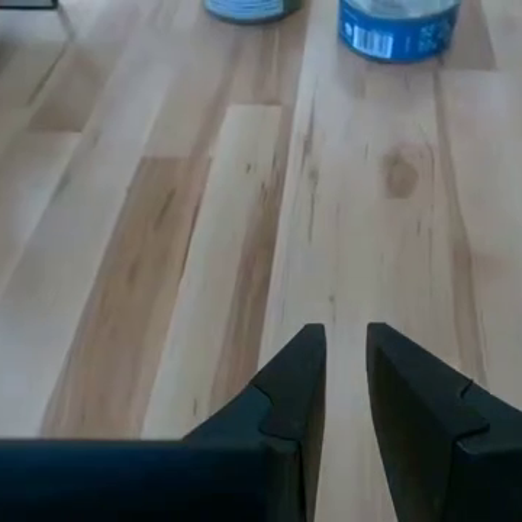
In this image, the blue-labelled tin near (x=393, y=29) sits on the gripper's right.
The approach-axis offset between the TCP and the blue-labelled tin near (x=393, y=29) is 24 cm.
